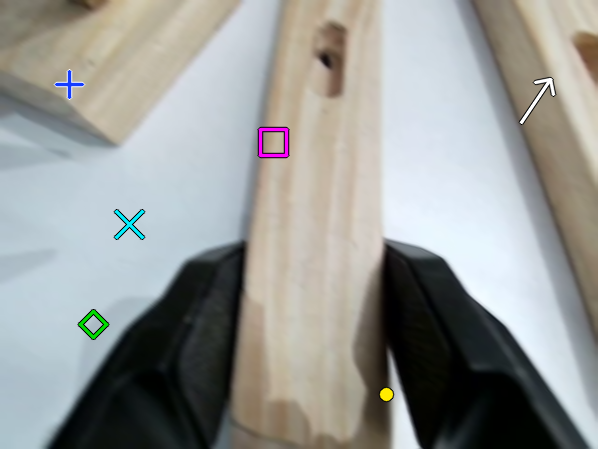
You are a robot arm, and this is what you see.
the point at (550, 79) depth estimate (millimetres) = 107
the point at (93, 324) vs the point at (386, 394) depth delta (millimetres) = 21
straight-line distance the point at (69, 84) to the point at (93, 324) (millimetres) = 76
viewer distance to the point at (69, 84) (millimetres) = 88
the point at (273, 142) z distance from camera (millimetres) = 93
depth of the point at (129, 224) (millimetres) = 103
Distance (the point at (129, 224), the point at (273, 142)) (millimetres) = 60
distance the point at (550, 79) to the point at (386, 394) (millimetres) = 130
